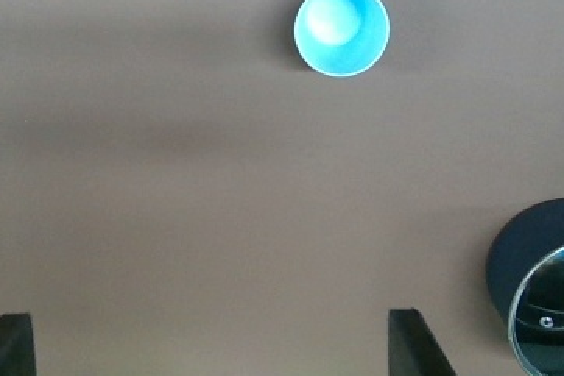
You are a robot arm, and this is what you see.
(1) In this wrist-cam shot, is the cup at pixel (340, 25) right of the fingers? Answer yes or no.
Solution: yes
(2) Should the arm shift up or down, in the image from its camera, to be aimed at the cup at pixel (340, 25)? Answer in a sentence.
Solution: To point straight at the cup at pixel (340, 25), the robot's hand shifts in its camera picture up.
(3) how far is the cup at pixel (340, 25) in front of gripper along the direction its pointing
Answer in a sentence.
Solution: The fingertips would draw even with the cup at pixel (340, 25) after a forward move of 40.7 cm.
